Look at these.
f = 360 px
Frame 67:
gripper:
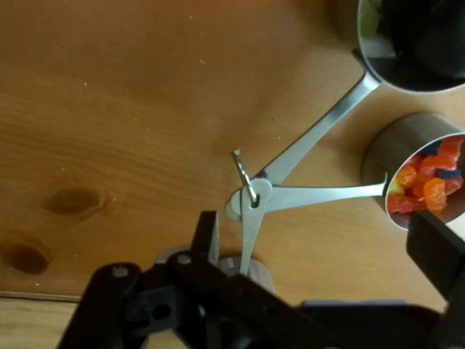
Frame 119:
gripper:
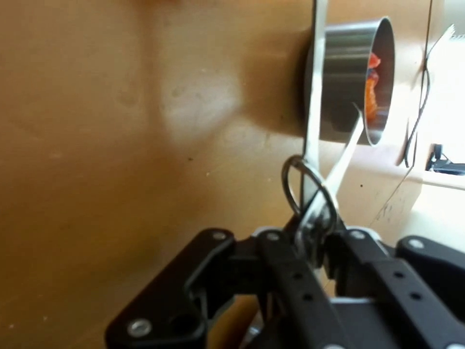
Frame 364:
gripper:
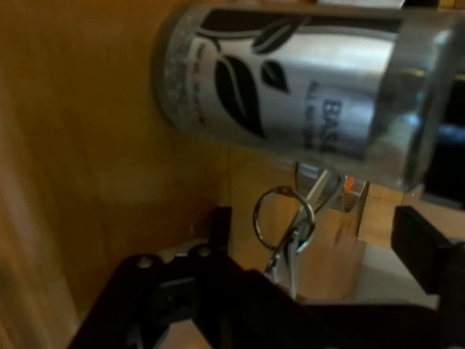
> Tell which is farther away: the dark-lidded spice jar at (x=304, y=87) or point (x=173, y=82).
That would be point (x=173, y=82).
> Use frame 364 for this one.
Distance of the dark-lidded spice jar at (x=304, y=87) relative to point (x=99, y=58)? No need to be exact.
5 cm or so.
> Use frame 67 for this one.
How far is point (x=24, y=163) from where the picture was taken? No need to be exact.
Roughly 19 cm from the viewpoint.
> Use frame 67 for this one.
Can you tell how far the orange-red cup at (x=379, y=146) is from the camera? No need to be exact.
That's 22 cm.
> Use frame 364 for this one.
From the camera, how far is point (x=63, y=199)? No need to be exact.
About 10 cm from the camera.
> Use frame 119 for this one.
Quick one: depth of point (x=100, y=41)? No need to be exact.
I'd say 10 cm.
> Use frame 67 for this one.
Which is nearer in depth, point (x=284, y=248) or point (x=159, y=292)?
Looks like point (x=159, y=292).
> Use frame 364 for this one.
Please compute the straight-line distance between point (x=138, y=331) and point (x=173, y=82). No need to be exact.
It comes to 7 cm.
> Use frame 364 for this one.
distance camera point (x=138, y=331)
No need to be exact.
About 9 cm from the camera.
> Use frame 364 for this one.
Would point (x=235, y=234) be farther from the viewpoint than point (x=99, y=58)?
yes
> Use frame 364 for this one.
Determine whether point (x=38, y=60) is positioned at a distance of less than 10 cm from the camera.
yes
